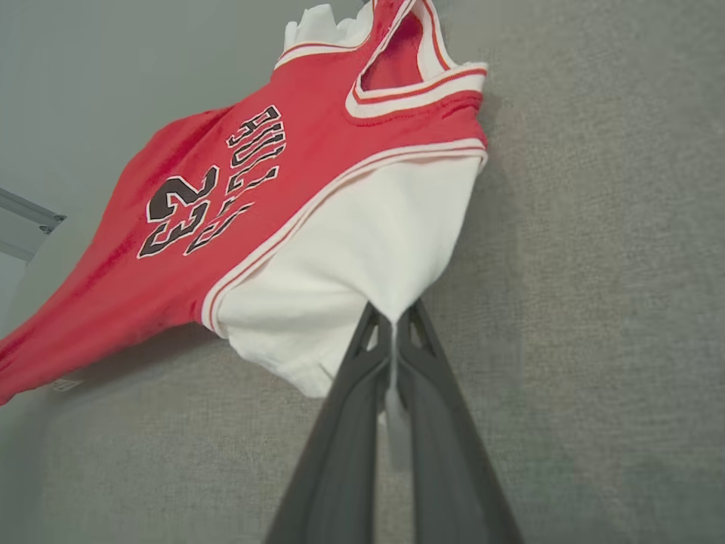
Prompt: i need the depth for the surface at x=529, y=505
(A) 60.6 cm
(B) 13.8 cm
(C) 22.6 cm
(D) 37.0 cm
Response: B

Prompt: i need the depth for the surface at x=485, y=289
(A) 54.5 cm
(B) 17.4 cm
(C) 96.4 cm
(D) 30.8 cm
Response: B

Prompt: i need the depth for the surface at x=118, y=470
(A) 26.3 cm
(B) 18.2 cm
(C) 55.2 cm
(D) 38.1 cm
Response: A

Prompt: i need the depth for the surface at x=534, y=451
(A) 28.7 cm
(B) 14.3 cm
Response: B

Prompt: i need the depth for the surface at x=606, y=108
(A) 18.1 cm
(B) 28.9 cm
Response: A

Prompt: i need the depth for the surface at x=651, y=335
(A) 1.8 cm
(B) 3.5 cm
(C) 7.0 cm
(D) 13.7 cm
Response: D

